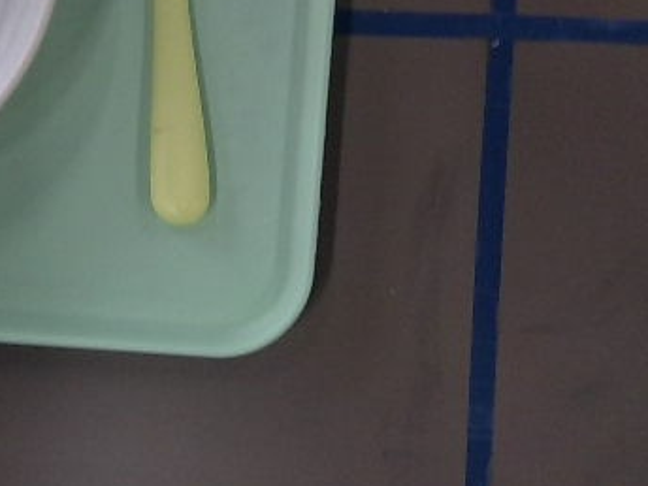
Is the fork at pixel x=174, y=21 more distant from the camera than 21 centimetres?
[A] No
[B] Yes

B

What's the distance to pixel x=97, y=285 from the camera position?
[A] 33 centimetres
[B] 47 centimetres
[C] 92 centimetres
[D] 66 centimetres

A

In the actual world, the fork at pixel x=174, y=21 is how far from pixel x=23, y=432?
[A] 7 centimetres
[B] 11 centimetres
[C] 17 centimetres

C

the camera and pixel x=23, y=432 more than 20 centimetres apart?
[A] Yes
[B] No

A

